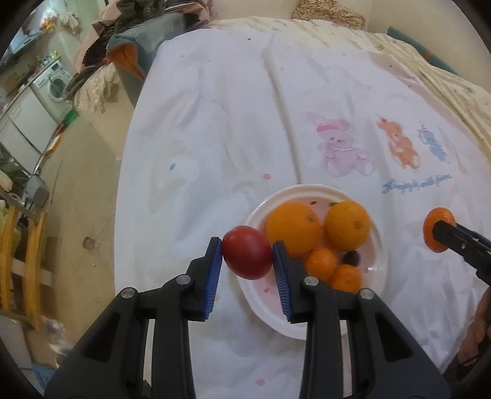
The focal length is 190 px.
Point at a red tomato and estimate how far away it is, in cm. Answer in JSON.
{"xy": [247, 256], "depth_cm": 11.1}
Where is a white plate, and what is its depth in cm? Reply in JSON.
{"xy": [267, 310], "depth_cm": 17.4}
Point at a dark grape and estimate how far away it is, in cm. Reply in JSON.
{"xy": [351, 257], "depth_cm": 20.5}
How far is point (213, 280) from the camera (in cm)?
8.7
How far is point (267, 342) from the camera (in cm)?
16.9
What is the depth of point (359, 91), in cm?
37.3
